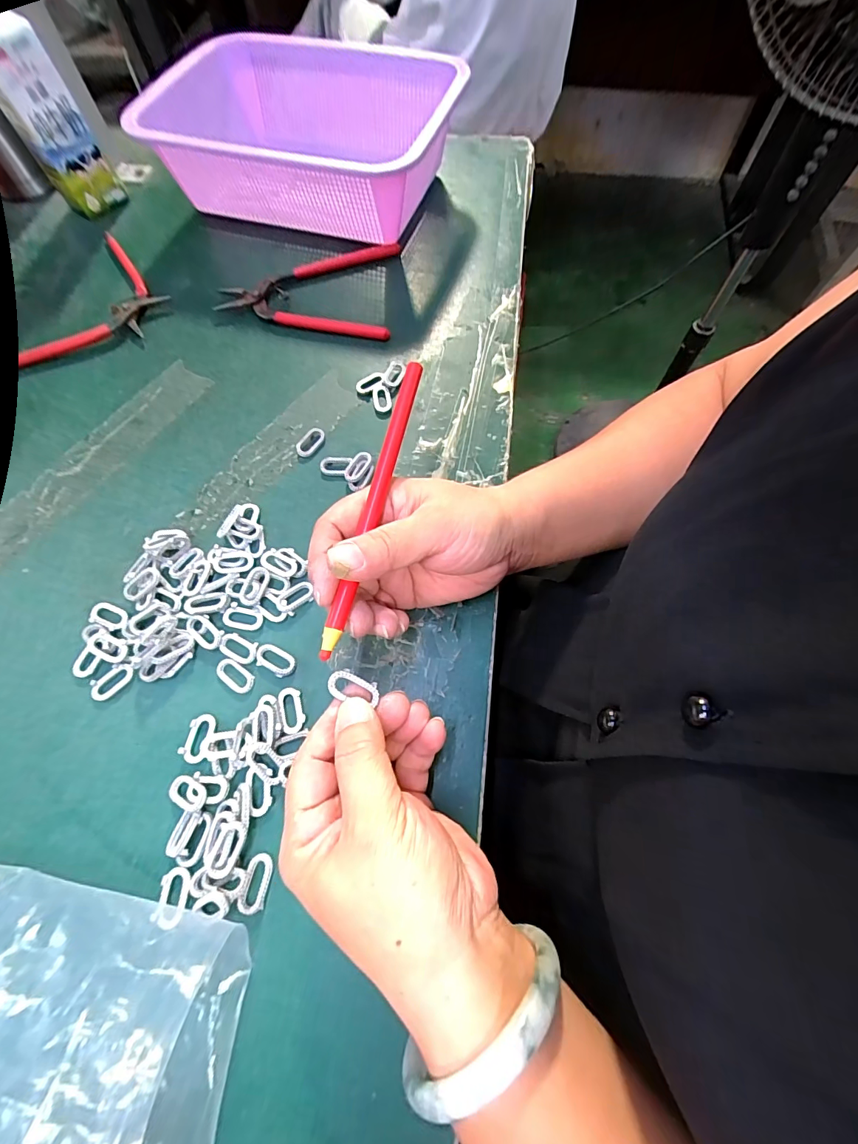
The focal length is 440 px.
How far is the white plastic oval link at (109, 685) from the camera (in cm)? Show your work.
Edge pixels: (91, 697), (133, 668)
Real size across the view ≈ 3.0 cm
Size in pixels = √((133 - 91)² + (697 - 668)²) = 51 px
Distance from the camera = focal length × real size / size in pixels = 440 × 3.0 / 51 = 25.9 cm
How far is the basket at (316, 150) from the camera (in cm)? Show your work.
Edge pixels: (130, 102), (442, 159)
Real size across the view ≈ 29.1 cm
Size in pixels = √((442 - 130)² + (159 - 102)²) = 317 px
Distance from the camera = focal length × real size / size in pixels = 440 × 29.1 / 317 = 40.4 cm
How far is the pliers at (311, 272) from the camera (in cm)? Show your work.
Edge pixels: (214, 309), (390, 331)
Real size across the view ≈ 15.3 cm
Size in pixels = √((390 - 214)² + (331 - 309)²) = 177 px
Distance from the camera = focal length × real size / size in pixels = 440 × 15.3 / 177 = 38.0 cm
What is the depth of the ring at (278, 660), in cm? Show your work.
Edge pixels: (257, 650), (294, 670)
Real size across the view ≈ 2.5 cm
Size in pixels = √((294 - 257)² + (670 - 650)²) = 42 px
Distance from the camera = focal length × real size / size in pixels = 440 × 2.5 / 42 = 26.2 cm
